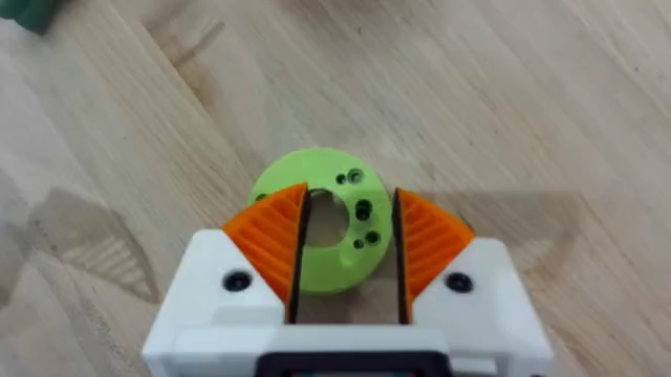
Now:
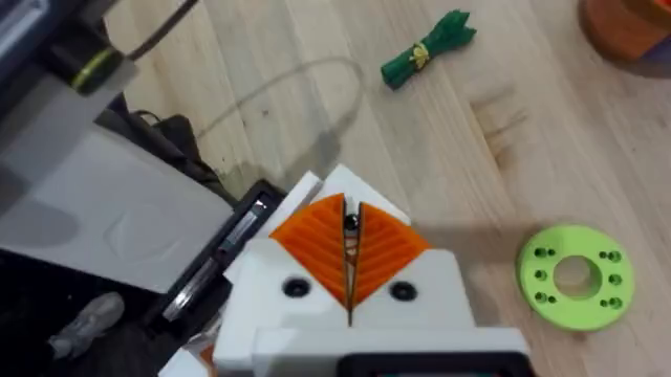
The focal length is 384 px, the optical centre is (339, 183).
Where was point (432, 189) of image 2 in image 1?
[120, 155]
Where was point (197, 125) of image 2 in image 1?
out of view
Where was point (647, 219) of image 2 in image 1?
[396, 115]
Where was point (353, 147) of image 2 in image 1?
[1, 127]
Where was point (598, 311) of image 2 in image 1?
[355, 258]
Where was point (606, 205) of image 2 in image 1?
[344, 112]
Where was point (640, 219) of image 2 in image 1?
[387, 118]
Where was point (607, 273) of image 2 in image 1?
[352, 203]
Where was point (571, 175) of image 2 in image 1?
[293, 85]
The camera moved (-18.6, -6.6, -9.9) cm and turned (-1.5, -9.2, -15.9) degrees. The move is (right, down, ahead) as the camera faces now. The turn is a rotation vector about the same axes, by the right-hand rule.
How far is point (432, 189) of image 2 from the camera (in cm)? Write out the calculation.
Match in image 1: (120, 155)
Lens distortion: small
With the camera's turn undone = (120, 155) rotated by (1.5, 9.2, 15.9) degrees = (210, 100)
Parallax in x = 210 - 432 = -222 px
Pixels from centre = 210 - 339 = -129 px
Depth = (focal length * move right - pixels from centre * move ahead) / parallax = (384 * (-18.6) - (-129) * (-9.9)) / (-222) = (-7142.4 - 1277.1) / (-222) = -8419.5 / (-222) = 37.9 cm
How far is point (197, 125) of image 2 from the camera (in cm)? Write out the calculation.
Match in image 1: out of view, so can't triangulate
Depth by eye: about 43.8 cm
